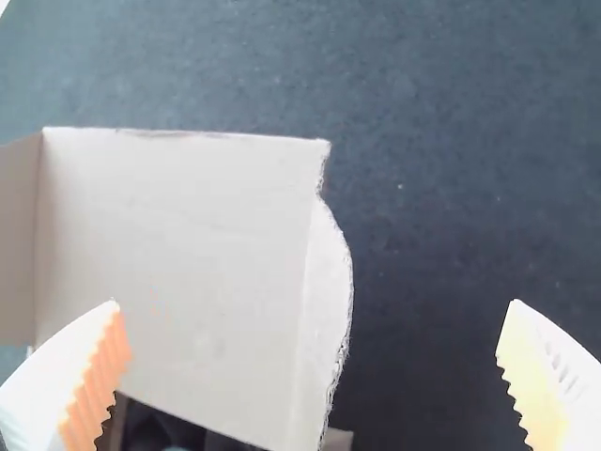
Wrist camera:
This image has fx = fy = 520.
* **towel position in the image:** No towel in this image
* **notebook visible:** No
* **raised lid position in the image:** (189, 283)
